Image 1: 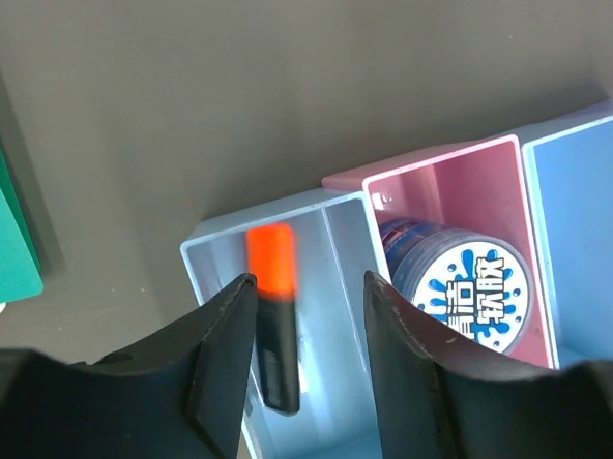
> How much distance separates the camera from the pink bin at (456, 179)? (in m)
0.221 metres
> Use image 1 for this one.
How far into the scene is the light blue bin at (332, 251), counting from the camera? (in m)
0.232 metres
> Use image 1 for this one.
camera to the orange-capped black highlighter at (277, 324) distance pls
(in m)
0.205 metres
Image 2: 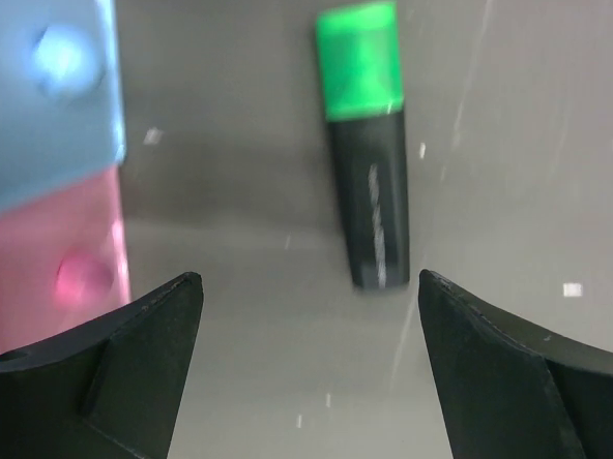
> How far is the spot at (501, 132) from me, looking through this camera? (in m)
0.150 metres
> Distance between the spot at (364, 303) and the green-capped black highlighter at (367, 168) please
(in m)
0.066 metres
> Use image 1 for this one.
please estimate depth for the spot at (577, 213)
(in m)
0.246 metres
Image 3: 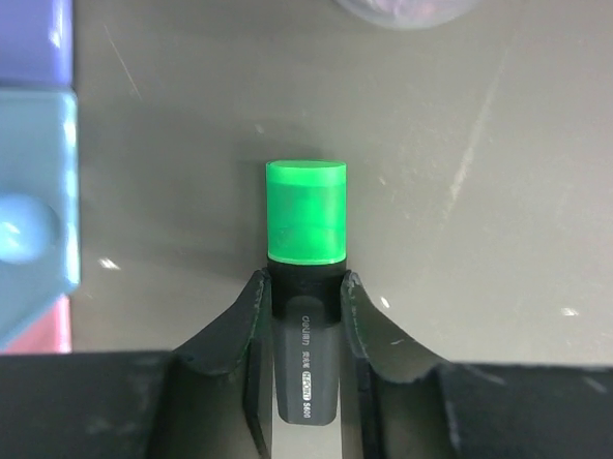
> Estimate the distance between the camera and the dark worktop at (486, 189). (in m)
0.141 metres
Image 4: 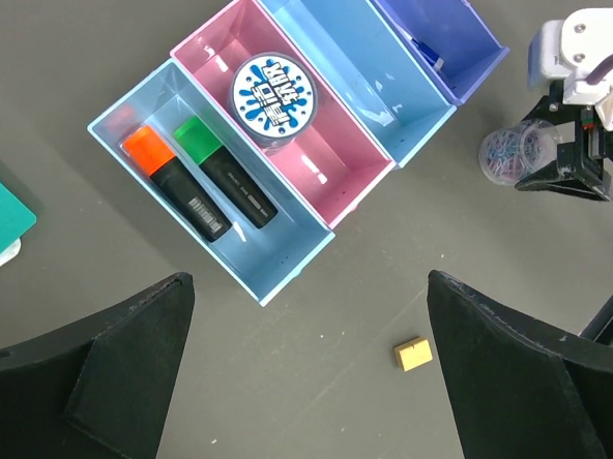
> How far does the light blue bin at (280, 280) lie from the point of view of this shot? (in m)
0.290 metres
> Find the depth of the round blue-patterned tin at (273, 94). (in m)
0.288 metres
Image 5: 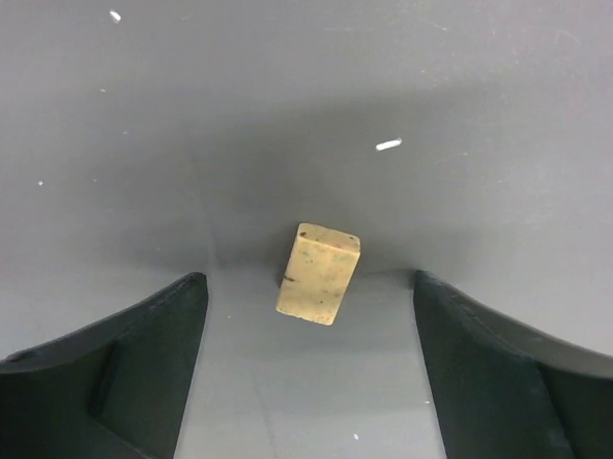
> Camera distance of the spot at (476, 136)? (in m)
0.125 metres
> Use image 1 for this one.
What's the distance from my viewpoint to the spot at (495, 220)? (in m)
0.199 metres
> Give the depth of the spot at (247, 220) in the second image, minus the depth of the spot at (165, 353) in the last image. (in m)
0.065 metres
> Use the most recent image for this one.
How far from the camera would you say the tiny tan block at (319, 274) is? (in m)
0.139 metres
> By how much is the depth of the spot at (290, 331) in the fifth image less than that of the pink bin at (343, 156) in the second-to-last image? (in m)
0.200 metres
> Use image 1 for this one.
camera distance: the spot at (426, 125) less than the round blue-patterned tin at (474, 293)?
no
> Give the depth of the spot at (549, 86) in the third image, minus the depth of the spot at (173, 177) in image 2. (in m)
-0.038 metres
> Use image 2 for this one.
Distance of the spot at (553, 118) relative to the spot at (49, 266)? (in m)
0.183 metres
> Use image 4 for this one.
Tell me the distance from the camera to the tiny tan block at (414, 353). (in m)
0.392 metres
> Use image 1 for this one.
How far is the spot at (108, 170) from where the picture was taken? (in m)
0.203 metres
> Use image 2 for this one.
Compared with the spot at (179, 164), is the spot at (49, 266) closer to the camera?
yes
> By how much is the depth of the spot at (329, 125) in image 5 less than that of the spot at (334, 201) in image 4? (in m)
0.209 metres
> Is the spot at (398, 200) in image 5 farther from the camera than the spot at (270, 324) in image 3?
yes
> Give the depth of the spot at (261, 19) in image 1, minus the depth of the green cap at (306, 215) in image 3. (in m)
0.086 metres
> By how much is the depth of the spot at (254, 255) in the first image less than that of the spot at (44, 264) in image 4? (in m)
0.110 metres
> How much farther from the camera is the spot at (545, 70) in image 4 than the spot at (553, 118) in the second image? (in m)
0.113 metres
